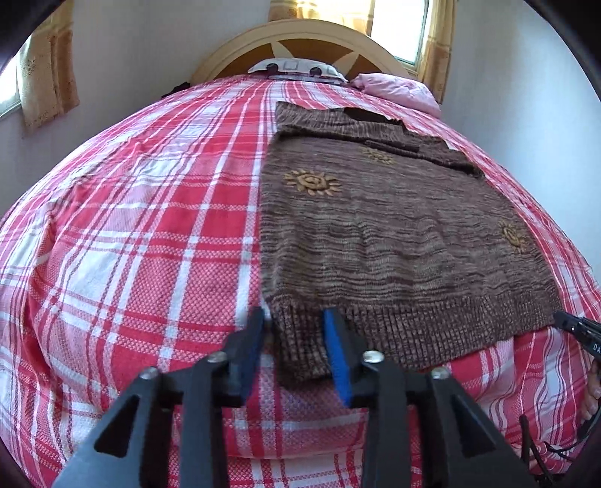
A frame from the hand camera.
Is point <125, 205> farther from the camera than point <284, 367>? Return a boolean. true
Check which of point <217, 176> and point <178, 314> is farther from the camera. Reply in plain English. Point <217, 176>, I'd say.
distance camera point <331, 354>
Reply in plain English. Its depth is about 3.7 inches.
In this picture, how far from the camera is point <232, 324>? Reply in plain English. Maybe 4.6 inches.
